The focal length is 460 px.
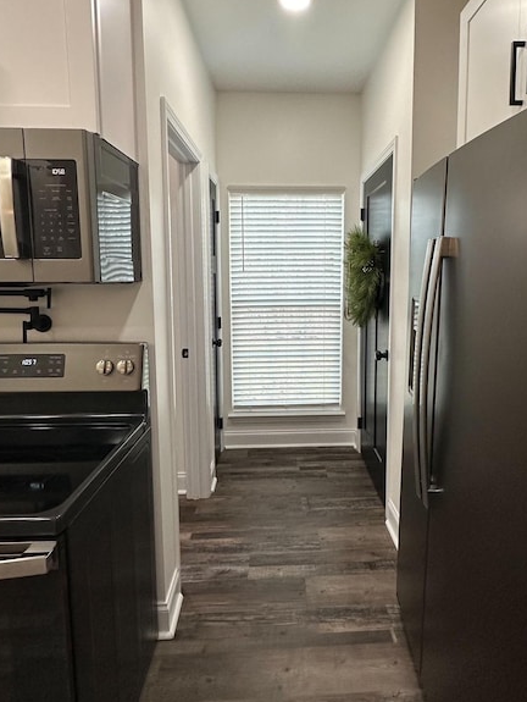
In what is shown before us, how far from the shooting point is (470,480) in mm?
1193

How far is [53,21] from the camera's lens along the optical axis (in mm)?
1320

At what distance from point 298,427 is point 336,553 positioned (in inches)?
56.1

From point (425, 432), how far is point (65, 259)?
1184 millimetres

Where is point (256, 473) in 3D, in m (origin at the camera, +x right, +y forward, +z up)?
(-0.03, 3.46, -0.87)

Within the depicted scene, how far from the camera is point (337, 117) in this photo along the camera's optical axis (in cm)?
336

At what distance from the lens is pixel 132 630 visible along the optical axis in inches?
65.7

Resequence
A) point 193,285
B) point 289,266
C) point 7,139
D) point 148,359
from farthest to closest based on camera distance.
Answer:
point 289,266 → point 193,285 → point 148,359 → point 7,139

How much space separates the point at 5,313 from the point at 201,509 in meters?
1.79

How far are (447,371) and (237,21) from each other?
2224mm

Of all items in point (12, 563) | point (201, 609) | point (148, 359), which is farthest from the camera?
point (201, 609)

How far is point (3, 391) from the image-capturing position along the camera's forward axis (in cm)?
175

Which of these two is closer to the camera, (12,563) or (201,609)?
(12,563)

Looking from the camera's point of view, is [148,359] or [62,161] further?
[148,359]

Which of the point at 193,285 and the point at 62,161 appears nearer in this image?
the point at 62,161

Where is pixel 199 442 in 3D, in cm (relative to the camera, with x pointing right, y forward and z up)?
(-40, 307, -57)

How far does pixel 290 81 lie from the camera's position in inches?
123

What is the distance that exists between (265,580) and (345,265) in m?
1.97

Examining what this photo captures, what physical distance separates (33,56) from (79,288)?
29.3 inches

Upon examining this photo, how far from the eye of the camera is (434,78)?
201 centimetres

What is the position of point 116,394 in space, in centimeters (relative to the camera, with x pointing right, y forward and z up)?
(-53, 175, -15)

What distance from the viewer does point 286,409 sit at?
3841 millimetres

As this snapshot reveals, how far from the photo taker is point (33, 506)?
1190 millimetres
